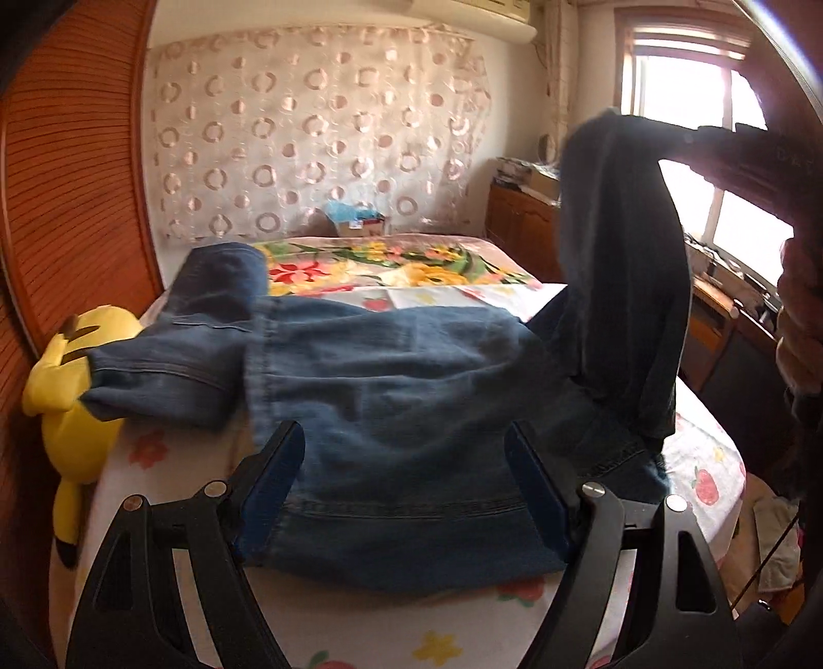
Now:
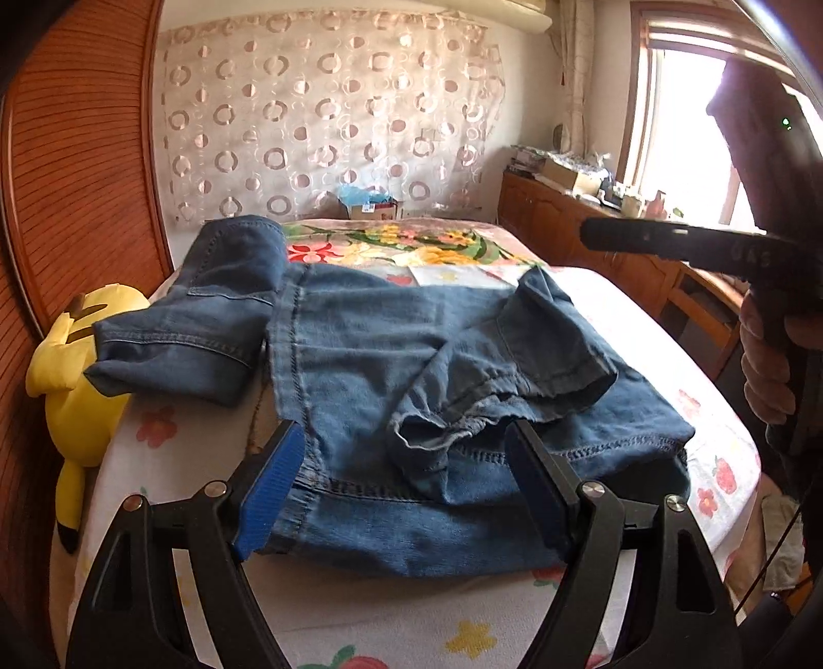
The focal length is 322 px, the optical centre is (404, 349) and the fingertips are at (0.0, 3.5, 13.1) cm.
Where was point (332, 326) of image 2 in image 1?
[304, 355]
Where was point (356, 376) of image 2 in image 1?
[327, 403]
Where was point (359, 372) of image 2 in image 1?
[330, 399]
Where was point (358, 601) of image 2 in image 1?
[329, 611]
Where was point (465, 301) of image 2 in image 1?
[438, 323]
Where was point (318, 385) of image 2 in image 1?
[291, 413]
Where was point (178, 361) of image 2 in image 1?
[165, 389]
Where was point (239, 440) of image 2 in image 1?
[224, 463]
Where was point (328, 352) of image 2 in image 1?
[300, 381]
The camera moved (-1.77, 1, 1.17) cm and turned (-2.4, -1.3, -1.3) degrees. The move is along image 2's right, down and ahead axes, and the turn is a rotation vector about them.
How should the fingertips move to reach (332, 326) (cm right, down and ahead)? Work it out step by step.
Same point in image 1: (304, 355)
Lens distortion: too large to triangulate
Depth by eye ≈ 21.5 cm
Right of the camera = (x − centre x) × depth ÷ focal length = (332 − 404) × 21.5 ÷ 322 = -4.8 cm
Down from the camera = (y − centre y) × depth ÷ focal length = (326 − 349) × 21.5 ÷ 322 = -1.5 cm
Offset = (right, down, depth) − fingertips = (-4.8, -1.5, 21.5) − (0.0, 3.5, 13.1) = (-4.8, -5.0, 8.4) cm
Between the fingers? no
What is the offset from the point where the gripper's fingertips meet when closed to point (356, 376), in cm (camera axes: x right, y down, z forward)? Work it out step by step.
Same point in image 1: (327, 403)
Lens distortion: too large to triangulate
Depth by eye ≈ 19.1 cm
Right of the camera = (x − centre x) × depth ÷ focal length = (356 − 404) × 19.1 ÷ 322 = -2.8 cm
Down from the camera = (y − centre y) × depth ÷ focal length = (376 − 349) × 19.1 ÷ 322 = 1.6 cm
Offset = (right, down, depth) − fingertips = (-2.8, 1.6, 19.1) − (0.0, 3.5, 13.1) = (-2.8, -1.9, 6.0) cm
Between the fingers? no
